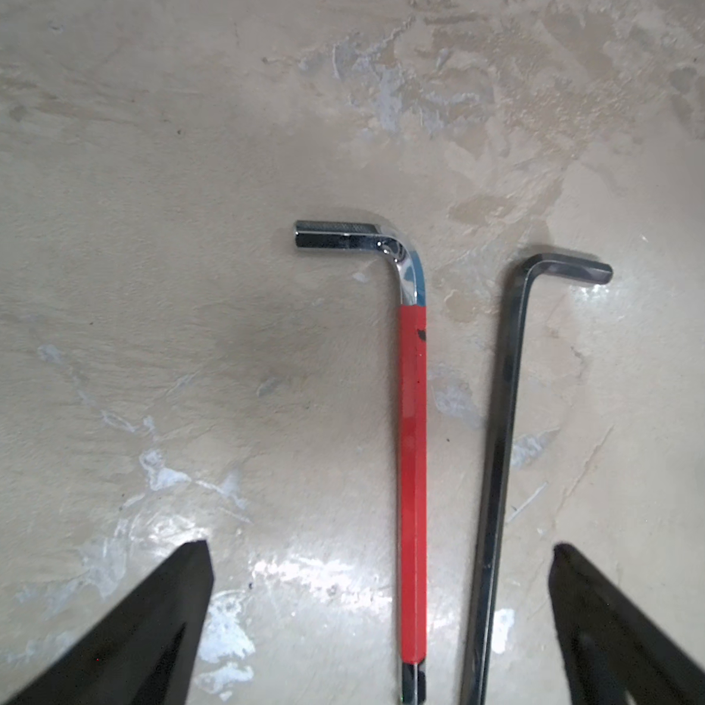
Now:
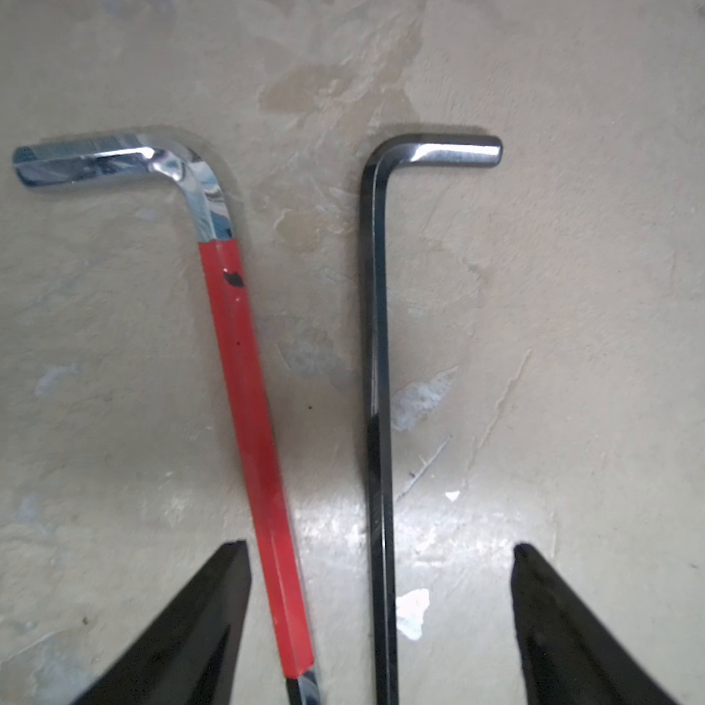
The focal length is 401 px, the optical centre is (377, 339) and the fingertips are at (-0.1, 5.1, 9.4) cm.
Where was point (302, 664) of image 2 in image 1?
[419, 653]
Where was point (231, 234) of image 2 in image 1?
[423, 302]
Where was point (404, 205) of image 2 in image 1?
[536, 300]
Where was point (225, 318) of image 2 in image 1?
[413, 361]
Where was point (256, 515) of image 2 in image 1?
[405, 516]
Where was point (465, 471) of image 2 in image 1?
[554, 513]
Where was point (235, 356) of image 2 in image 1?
[416, 391]
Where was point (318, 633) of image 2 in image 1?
[428, 630]
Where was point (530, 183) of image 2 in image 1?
[624, 299]
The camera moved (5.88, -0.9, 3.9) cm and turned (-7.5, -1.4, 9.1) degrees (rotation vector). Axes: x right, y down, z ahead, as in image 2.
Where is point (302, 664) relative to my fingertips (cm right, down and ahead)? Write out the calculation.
Same point in image 1: (419, 653)
Lens distortion: small
Corrected for the turn = (419, 653) rotated by (7.5, 1.4, -9.1) degrees = (466, 567)
Shift in x = 466 − 302 = 164 px
Pixels from centre = 466 − 377 = 89 px
Depth = (focal length × move right − pixels from centre × move ahead) / shift = (401 × 5.88 − 89 × 3.9) / 164 = (2357.88 − 347.1) / 164 = 2010.78 / 164 = 12.3 cm
Right of the camera ≈ -2.3 cm
Down from the camera ≈ 9.4 cm
Offset = (right, down, depth) − fingertips = (-2.3, 9.4, 12.3) − (-0.1, 5.1, 9.4) = (-2.2, 4.3, 2.9) cm
Would the fingertips close on that exact spot? no
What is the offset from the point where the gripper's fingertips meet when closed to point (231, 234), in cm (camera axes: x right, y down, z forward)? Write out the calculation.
Same point in image 1: (423, 302)
Lens distortion: small
Corrected for the turn = (423, 302) rotated by (7.5, 1.4, -9.1) degrees = (423, 240)
Shift in x = 423 − 231 = 192 px
Pixels from centre = 423 − 377 = 46 px
Depth = (focal length × move right − pixels from centre × move ahead) / shift = (401 × 5.88 − 46 × 3.9) / 192 = (2357.88 − 179.4) / 192 = 2178.48 / 192 = 11.3 cm
Right of the camera ≈ -4.1 cm
Down from the camera ≈ -2.8 cm
Offset = (right, down, depth) − fingertips = (-4.1, -2.8, 11.3) − (-0.1, 5.1, 9.4) = (-4.0, -7.9, 1.9) cm
Would the fingertips close on that exact spot? no
